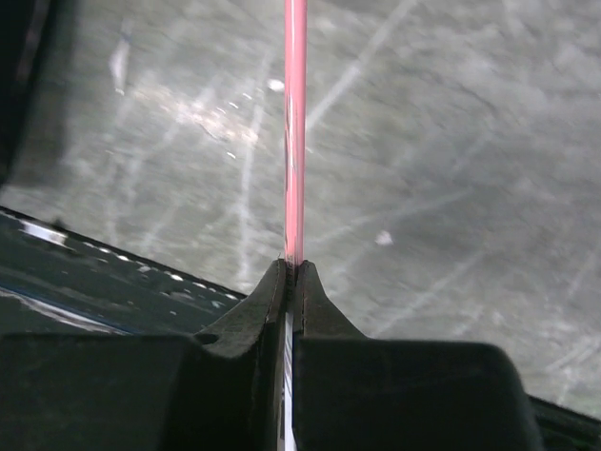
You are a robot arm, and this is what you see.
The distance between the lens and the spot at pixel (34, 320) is 0.280 m.
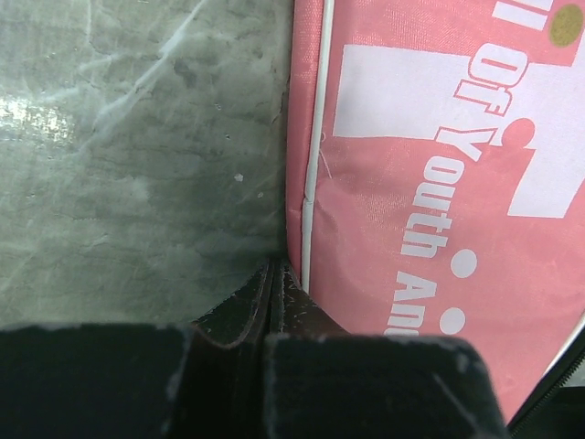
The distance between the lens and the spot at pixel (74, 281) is 0.126 m.
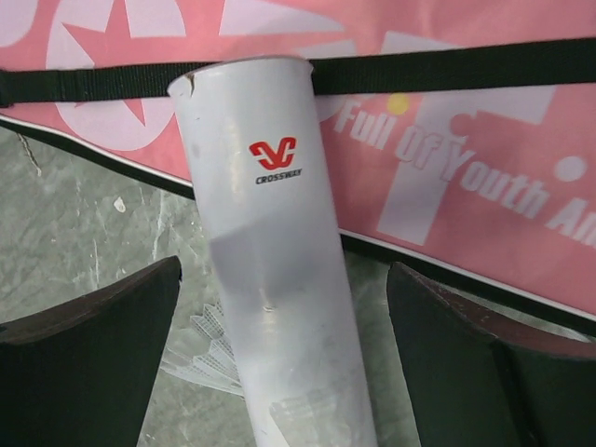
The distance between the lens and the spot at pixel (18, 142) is 0.262 m.
